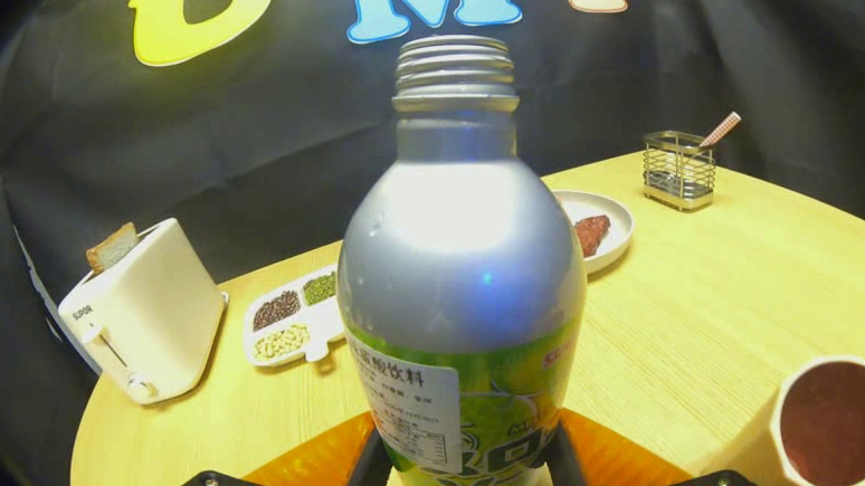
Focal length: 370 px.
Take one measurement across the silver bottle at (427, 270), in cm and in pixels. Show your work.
Actual size ≈ 5.8 cm
Opposite edges: (341, 251), (582, 305)
Size in the image = sqrt((582 - 341)^2 + (305 - 251)^2) = 247 px
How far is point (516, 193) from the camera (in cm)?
7.8
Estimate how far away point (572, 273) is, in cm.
8.3
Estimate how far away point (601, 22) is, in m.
0.59
